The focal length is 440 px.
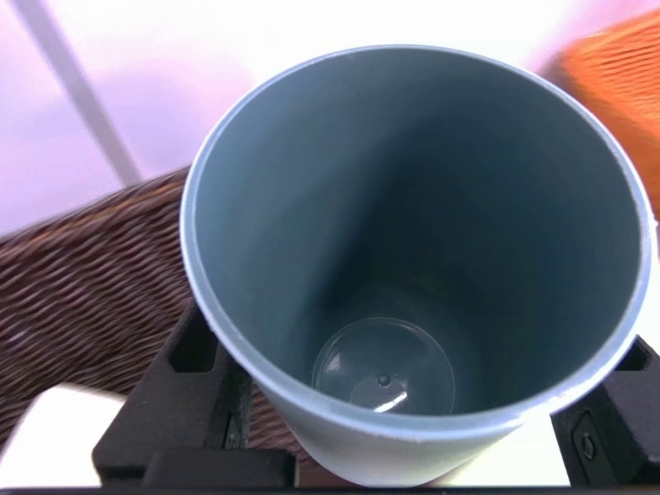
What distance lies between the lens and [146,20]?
29.0 cm

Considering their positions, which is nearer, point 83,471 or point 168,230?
point 83,471

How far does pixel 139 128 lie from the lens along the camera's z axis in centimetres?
32.1

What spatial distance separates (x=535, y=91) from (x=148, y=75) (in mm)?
288

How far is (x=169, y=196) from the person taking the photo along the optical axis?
243 millimetres

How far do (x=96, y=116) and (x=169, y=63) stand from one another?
2.39 inches

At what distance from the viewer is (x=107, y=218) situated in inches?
9.18

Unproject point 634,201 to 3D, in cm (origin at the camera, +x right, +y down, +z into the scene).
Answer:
(5.0, -0.8, 6.9)

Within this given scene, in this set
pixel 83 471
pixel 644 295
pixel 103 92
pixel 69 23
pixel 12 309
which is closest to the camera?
pixel 644 295

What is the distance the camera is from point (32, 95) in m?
0.28

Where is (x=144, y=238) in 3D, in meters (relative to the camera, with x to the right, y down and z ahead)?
(-0.102, -0.005, 0.250)

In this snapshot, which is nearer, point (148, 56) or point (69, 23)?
point (69, 23)

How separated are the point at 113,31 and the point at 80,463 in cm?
25.0

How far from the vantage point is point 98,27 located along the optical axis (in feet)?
0.92

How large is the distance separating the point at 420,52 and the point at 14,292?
0.24 meters

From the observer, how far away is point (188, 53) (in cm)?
31.0

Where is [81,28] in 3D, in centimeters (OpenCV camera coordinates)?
(-15.2, -13.4, 27.7)

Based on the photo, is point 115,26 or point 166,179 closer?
point 166,179

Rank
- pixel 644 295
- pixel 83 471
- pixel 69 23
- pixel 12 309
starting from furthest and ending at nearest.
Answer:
1. pixel 69 23
2. pixel 12 309
3. pixel 83 471
4. pixel 644 295

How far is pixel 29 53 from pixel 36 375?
0.19 m

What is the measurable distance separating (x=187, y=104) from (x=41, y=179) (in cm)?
11.1

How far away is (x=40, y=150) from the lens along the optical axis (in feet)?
0.99

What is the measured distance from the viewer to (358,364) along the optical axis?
0.513ft
